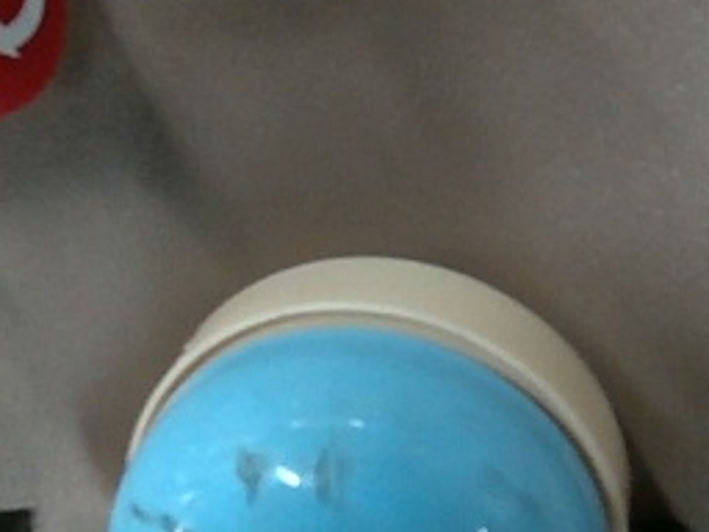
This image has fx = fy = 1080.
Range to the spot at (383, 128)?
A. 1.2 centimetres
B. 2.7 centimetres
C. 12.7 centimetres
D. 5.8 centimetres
C
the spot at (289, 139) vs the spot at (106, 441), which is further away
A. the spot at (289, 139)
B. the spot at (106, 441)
B
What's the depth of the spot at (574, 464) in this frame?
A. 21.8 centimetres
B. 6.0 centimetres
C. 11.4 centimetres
C
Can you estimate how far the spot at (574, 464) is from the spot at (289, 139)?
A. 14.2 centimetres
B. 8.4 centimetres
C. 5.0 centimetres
C
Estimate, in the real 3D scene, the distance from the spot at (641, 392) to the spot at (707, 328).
1.2 centimetres
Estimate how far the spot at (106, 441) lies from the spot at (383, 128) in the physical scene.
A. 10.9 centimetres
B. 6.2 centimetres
B
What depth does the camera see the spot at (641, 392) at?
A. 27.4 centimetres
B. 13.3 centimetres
B
